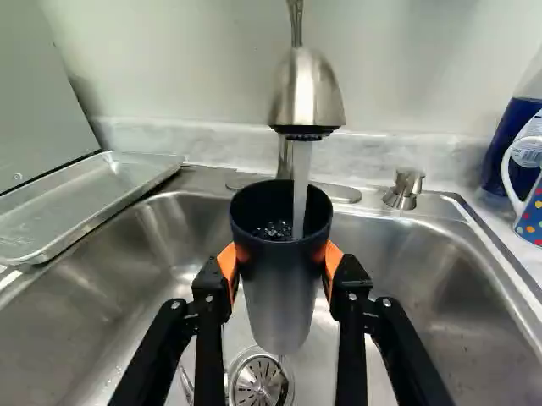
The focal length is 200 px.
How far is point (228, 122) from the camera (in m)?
0.450
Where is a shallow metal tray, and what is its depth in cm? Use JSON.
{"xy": [80, 201], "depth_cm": 36.9}
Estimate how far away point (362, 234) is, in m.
0.349
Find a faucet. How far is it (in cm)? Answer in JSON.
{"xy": [306, 92], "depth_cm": 12.0}
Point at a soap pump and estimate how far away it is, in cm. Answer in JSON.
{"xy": [403, 188], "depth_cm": 33.0}
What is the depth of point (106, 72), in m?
0.445
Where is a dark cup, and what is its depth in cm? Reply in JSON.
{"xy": [279, 292], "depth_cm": 13.1}
